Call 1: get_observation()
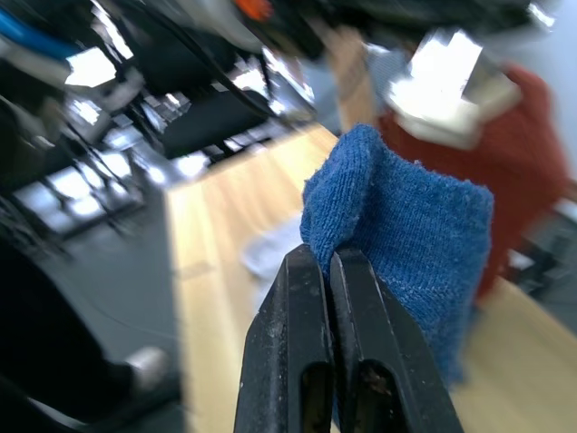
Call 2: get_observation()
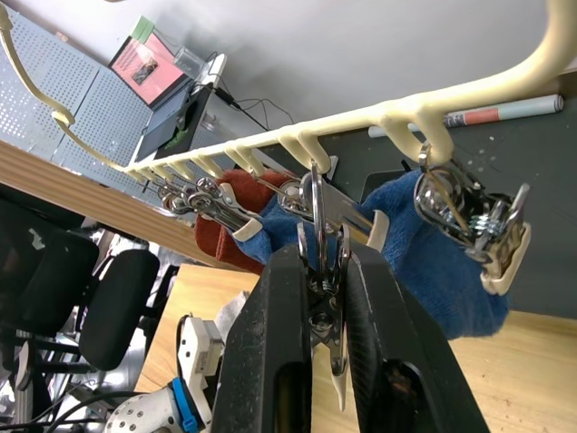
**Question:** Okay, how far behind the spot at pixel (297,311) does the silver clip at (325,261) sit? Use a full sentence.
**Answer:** Seen from the camera, the silver clip at (325,261) lies further off than the spot at pixel (297,311) by about 0.9 inches.

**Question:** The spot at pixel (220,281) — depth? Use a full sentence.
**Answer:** The spot at pixel (220,281) sits 22.5 inches from the camera.

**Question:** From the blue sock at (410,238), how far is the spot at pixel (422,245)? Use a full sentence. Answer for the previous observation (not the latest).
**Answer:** Taking depth into account, the blue sock at (410,238) and the spot at pixel (422,245) are 0.2 inches apart.

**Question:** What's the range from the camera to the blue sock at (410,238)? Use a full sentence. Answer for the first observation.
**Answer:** In camera coordinates, the blue sock at (410,238) has a depth of 4.2 inches.

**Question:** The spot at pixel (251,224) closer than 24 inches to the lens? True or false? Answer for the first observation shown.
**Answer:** true

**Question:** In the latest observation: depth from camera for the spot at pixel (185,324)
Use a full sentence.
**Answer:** The photo places the spot at pixel (185,324) at a depth of 12.8 inches.

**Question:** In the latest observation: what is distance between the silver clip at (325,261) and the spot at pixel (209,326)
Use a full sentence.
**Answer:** The actual distance between the silver clip at (325,261) and the spot at pixel (209,326) is close to 10.3 inches.

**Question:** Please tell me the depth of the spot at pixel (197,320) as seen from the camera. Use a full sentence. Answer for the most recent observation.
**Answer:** The distance from the camera to the spot at pixel (197,320) is 12.7 inches.

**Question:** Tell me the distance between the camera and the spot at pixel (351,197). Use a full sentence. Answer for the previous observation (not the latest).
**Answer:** The camera's distance to the spot at pixel (351,197) comes out to 3.7 inches.

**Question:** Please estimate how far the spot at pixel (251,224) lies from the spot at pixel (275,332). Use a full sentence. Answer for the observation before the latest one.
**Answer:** The spot at pixel (251,224) and the spot at pixel (275,332) are 16.0 inches apart.

